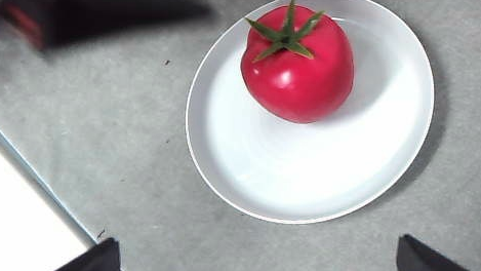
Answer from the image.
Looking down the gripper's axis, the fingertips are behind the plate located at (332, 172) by 20 cm.
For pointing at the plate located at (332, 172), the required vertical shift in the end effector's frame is down.
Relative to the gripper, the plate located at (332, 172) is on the right.
